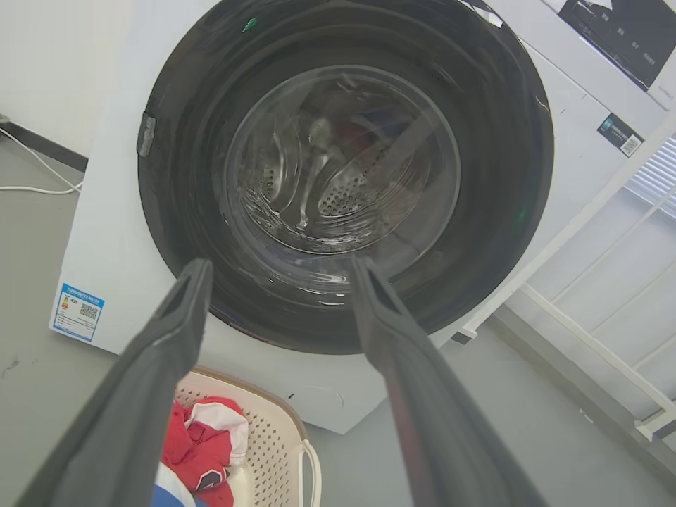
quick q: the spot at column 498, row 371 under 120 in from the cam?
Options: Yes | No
Yes
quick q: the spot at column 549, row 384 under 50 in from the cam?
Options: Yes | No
No
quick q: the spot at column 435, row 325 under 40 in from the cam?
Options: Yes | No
Yes
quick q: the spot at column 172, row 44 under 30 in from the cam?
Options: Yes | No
Yes
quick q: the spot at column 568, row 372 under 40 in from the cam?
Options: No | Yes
No
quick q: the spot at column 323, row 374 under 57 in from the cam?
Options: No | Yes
Yes
